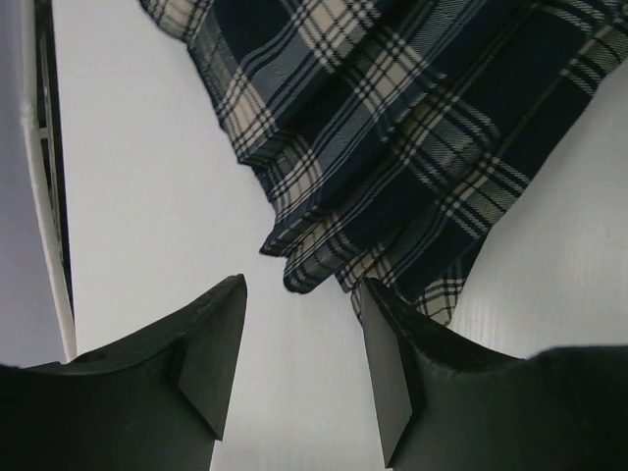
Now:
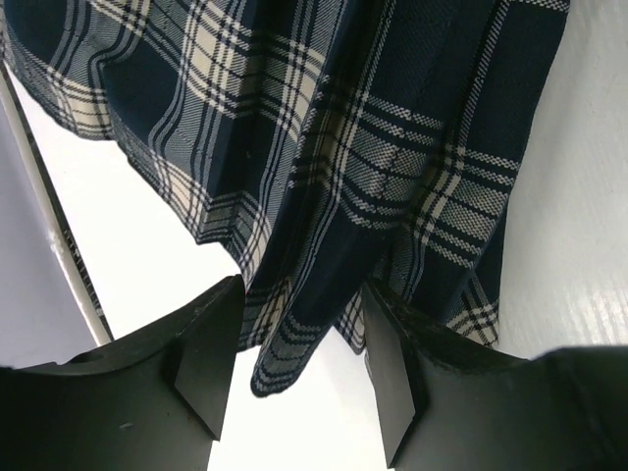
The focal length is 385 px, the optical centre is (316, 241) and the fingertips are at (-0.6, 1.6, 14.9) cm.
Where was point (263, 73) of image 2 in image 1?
[360, 47]
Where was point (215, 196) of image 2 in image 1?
[281, 128]
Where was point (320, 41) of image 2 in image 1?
[420, 44]
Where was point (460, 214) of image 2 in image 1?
[481, 202]
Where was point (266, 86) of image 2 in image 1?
[357, 59]
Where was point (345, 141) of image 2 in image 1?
[427, 124]
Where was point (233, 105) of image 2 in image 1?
[335, 63]
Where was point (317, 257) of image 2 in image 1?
[375, 199]
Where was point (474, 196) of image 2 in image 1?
[494, 193]
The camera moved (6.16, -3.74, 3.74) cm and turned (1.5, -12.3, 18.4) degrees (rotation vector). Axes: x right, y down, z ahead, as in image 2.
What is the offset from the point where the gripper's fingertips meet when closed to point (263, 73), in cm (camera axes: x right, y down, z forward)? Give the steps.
Same point in image 1: (360, 47)
Lens distortion: small
Corrected for the turn = (360, 47) rotated by (-1.5, 12.3, -18.4) degrees = (380, 36)
Disparity in x = 380 - 263 = 117 px
Pixels from centre = 380 - 316 = 64 px
Depth = (focal length * move right - pixels from centre * move ahead) / disparity = (385 * 6.16 - 64 * 3.74) / 117 = (2371.6 - 239.36) / 117 = 2132.24 / 117 = 18.2 cm
Right of the camera = (x - centre x) * depth / focal length = (263 - 316) * 18.2 / 385 = -2.5 cm
Down from the camera = (y - centre y) * depth / focal length = (73 - 241) * 18.2 / 385 = -7.9 cm
From the fingertips = (right, down, depth) - fingertips = (-2.5, -7.9, 18.2) - (-0.6, 1.6, 14.9) = (-1.9, -9.5, 3.3) cm
Would closing now pinch that exact spot? no
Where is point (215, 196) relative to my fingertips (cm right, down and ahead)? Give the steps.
Same point in image 1: (281, 128)
Lens distortion: small
Corrected for the turn = (281, 128) rotated by (-1.5, 12.3, -18.4) degrees = (331, 143)
Disparity in x = 331 - 215 = 116 px
Pixels from centre = 331 - 316 = 15 px
Depth = (focal length * move right - pixels from centre * move ahead) / disparity = (385 * 6.16 - 15 * 3.74) / 116 = (2371.6 - 56.1) / 116 = 2315.5 / 116 = 20.0 cm
Right of the camera = (x - centre x) * depth / focal length = (215 - 316) * 20.0 / 385 = -5.2 cm
Down from the camera = (y - centre y) * depth / focal length = (196 - 241) * 20.0 / 385 = -2.3 cm
From the fingertips = (right, down, depth) - fingertips = (-5.2, -2.3, 20.0) - (-0.6, 1.6, 14.9) = (-4.6, -3.9, 5.1) cm
Would closing now pinch that exact spot? no
